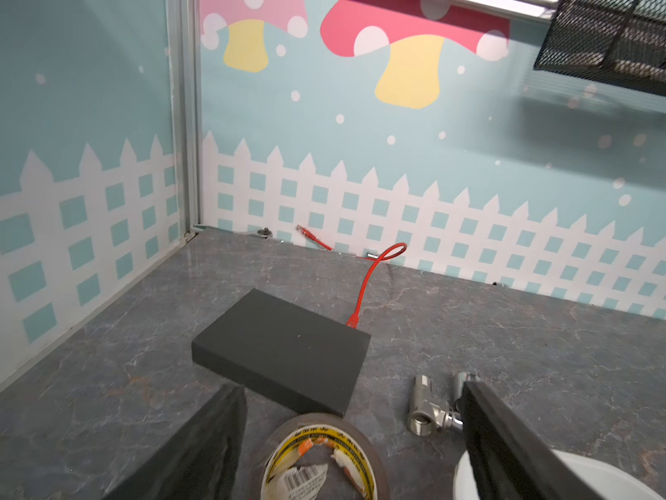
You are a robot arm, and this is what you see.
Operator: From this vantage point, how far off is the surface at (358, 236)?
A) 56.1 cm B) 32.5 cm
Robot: A
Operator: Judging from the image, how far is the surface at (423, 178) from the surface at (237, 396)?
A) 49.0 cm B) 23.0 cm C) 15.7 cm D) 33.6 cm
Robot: A
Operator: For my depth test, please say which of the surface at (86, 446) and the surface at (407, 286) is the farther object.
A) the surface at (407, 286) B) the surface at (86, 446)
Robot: A
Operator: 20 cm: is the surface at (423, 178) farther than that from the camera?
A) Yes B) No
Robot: A
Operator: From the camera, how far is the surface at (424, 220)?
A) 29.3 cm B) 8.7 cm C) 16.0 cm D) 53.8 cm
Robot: D
